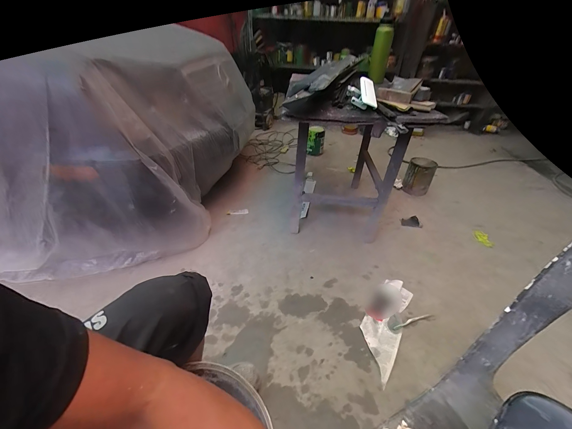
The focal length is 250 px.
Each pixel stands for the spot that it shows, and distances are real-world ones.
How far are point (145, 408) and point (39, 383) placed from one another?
8.7 cm

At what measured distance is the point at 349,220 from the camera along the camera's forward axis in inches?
55.35

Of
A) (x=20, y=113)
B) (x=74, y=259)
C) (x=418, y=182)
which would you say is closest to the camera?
(x=20, y=113)

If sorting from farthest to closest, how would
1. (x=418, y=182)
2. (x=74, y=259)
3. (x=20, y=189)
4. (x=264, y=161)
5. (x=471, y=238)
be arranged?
(x=264, y=161), (x=418, y=182), (x=471, y=238), (x=74, y=259), (x=20, y=189)

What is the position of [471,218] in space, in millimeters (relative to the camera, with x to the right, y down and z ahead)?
(1223, 26, 1660)

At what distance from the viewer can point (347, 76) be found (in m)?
1.155

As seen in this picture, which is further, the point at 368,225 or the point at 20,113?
the point at 368,225

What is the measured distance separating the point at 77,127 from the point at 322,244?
1072mm

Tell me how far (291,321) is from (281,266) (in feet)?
0.897

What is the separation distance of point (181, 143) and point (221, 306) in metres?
0.663

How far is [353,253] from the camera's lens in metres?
1.216

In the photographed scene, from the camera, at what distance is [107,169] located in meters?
0.876

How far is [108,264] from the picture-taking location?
3.478 feet

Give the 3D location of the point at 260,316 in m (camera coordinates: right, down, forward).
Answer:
(-0.096, 0.376, 0.930)

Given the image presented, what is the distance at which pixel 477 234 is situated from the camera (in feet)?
4.667

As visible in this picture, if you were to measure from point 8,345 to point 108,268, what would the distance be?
1055 mm

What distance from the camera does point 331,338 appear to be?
86.4cm

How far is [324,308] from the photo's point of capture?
960mm

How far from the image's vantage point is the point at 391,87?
0.991 meters

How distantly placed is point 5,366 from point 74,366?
0.136 feet

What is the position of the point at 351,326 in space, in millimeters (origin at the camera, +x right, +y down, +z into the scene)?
(234, 400, 902)

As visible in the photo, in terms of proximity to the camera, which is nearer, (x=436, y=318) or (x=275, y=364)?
(x=275, y=364)

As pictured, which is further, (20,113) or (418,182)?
(418,182)
